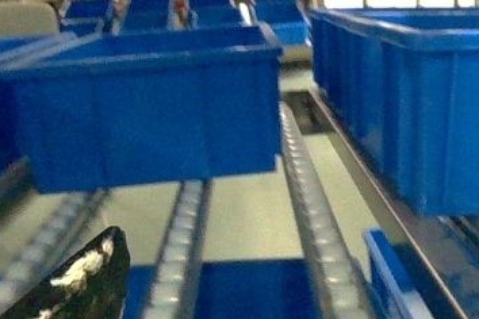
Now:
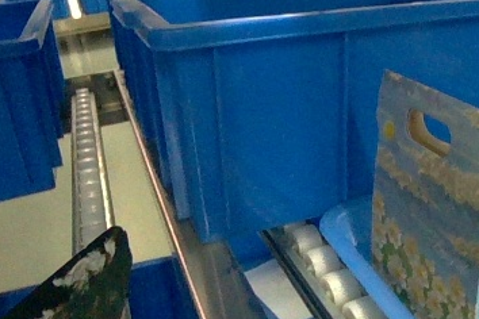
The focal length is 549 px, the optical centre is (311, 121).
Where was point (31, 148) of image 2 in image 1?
[264, 135]
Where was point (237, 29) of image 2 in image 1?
[478, 37]
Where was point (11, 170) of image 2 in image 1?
[247, 152]
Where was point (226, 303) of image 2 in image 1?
[450, 259]
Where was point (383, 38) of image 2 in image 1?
out of view
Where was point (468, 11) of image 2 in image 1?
out of view
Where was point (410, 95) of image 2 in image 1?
out of view
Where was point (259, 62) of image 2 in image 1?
out of view
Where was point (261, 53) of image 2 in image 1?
out of view
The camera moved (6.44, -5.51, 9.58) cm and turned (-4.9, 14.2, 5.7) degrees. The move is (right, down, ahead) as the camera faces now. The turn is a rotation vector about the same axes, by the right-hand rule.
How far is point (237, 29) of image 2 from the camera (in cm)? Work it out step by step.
Same point in image 1: (478, 37)
Lens distortion: small
Corrected for the turn = (478, 37) rotated by (4.9, -14.2, -5.7) degrees = (328, -17)
Parallax in x = 328 - 237 = 91 px
Pixels from centre = 328 - 311 = 17 px
Depth = (focal length · move right - pixels from centre · move ahead) / parallax = (549 · 6.44 - 17 · 9.58) / 91 = (3535.56 - 162.86) / 91 = 3372.7 / 91 = 37.1 cm
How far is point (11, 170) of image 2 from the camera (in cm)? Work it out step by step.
Same point in image 1: (247, 152)
Lens distortion: small
Corrected for the turn = (247, 152) rotated by (4.9, -14.2, -5.7) degrees = (104, 119)
Parallax in x = 104 - 11 = 93 px
Pixels from centre = 104 - 311 = -207 px
Depth = (focal length · move right - pixels from centre · move ahead) / parallax = (549 · 6.44 - (-207) · 9.58) / 93 = (3535.56 - (-1983.06)) / 93 = 5518.62 / 93 = 59.3 cm
